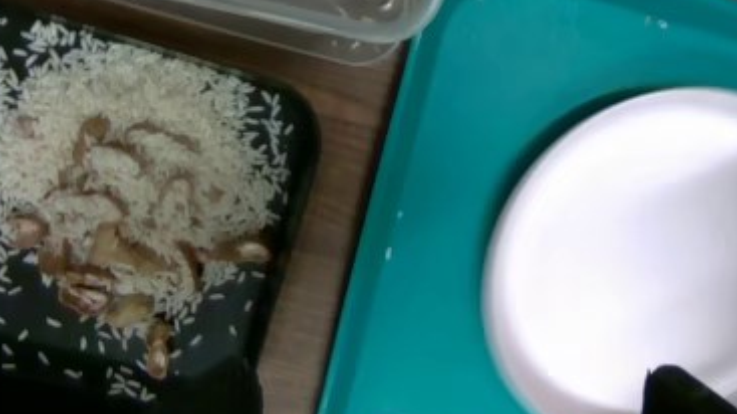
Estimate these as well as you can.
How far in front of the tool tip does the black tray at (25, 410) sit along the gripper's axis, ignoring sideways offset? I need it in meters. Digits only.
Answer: 0.153
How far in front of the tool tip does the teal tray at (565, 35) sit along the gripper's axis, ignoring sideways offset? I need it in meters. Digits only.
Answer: 0.231
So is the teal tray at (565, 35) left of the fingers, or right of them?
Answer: right
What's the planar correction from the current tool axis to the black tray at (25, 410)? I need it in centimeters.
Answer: left by 20.4, down by 17.1
